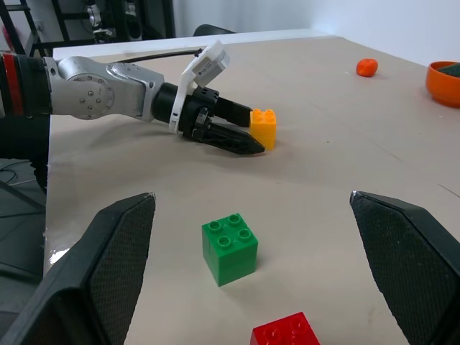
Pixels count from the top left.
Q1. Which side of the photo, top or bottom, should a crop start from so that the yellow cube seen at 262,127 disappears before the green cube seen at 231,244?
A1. top

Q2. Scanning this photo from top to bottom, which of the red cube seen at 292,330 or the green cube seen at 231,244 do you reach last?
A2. the red cube

